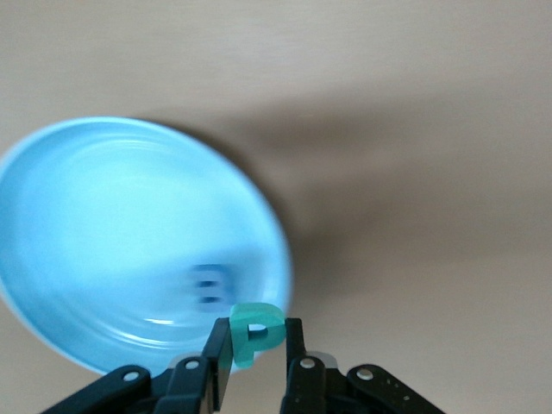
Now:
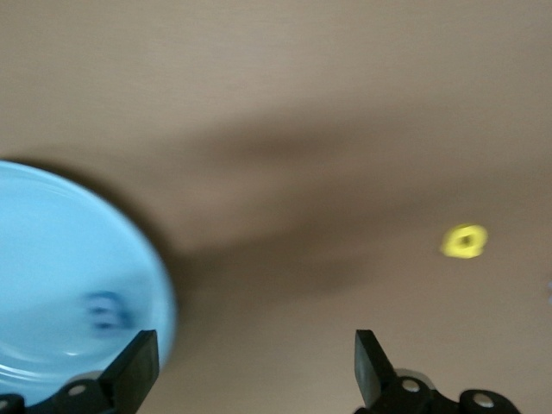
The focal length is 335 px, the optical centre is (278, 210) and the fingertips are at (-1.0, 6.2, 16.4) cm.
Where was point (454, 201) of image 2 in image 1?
out of view
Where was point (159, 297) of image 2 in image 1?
[274, 277]
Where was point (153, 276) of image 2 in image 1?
[273, 255]
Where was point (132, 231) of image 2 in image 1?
[261, 204]
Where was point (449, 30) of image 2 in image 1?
out of view
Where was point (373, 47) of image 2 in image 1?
out of view
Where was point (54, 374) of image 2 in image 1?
[156, 341]
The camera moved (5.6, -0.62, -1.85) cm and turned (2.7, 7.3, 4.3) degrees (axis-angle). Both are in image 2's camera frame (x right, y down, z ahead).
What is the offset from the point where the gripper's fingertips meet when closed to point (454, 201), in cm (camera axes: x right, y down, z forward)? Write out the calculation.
Match in image 1: out of view, so can't triangulate
Estimated depth ≈ 24.7 cm
Right of the camera = (x − centre x) × depth / focal length = (454 − 278) × 24.7 / 335 = 13.0 cm
Down from the camera = (y − centre y) × depth / focal length = (201 − 210) × 24.7 / 335 = -0.7 cm
Offset = (right, down, depth) − fingertips = (13.0, -0.7, 24.7) − (-1.0, 6.2, 16.4) = (14.0, -6.9, 8.3) cm
Would closing now pinch that exact spot? no
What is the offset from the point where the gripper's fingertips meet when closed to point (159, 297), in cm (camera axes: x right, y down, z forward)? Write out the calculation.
Match in image 1: (274, 277)
Lens distortion: small
Corrected for the turn = (274, 277) rotated by (-2.7, -7.3, -4.3) degrees = (237, 296)
Shift in x = 237 − 159 = 78 px
Pixels from centre = 237 − 278 = -41 px
Depth = (focal length × move right − pixels from centre × move ahead) / shift = (335 × 5.6 − (-41) × (-1.85)) / 78 = (1876 − 75.85) / 78 = 1800.15 / 78 = 23.1 cm
Right of the camera = (x − centre x) × depth / focal length = (159 − 278) × 23.1 / 335 = -8.2 cm
Down from the camera = (y − centre y) × depth / focal length = (297 − 210) × 23.1 / 335 = 6.0 cm
Offset = (right, down, depth) − fingertips = (-8.2, 6.0, 23.1) − (-1.0, 6.2, 16.4) = (-7.2, -0.2, 6.7) cm
Would closing now pinch that exact spot? no
